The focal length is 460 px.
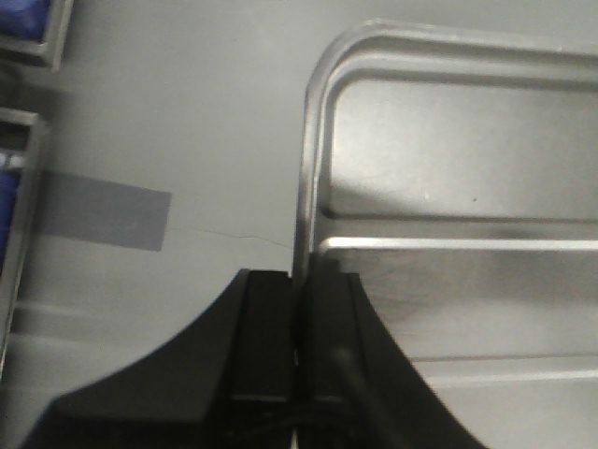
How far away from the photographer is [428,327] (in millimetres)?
169

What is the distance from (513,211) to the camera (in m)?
0.163

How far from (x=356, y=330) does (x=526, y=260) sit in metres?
0.109

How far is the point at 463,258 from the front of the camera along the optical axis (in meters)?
0.164

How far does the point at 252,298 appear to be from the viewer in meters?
0.101

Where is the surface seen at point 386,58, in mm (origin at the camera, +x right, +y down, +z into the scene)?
(30, -44, 140)

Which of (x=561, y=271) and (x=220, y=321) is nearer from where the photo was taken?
(x=220, y=321)

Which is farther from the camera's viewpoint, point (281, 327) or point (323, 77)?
point (323, 77)

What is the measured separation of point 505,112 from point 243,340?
4.81 inches

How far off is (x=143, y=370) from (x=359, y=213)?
9.7cm

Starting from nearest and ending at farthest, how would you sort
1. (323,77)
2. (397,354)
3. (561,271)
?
1. (397,354)
2. (323,77)
3. (561,271)

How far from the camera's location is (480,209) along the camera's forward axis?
162 millimetres

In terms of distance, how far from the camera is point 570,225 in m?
0.168

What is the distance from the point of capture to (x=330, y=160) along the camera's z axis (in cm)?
14.7

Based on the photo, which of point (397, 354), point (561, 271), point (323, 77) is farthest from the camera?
point (561, 271)

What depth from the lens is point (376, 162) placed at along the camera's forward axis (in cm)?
15.0

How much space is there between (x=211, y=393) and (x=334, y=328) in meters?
0.033

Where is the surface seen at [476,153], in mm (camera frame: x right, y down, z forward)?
(64, -17, 158)

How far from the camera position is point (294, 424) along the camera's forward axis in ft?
0.239

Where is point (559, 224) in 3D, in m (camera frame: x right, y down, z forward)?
(0.097, 0.007, 0.167)

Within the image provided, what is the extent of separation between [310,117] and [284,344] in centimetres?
7.0

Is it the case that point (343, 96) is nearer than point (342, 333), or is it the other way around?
point (342, 333)
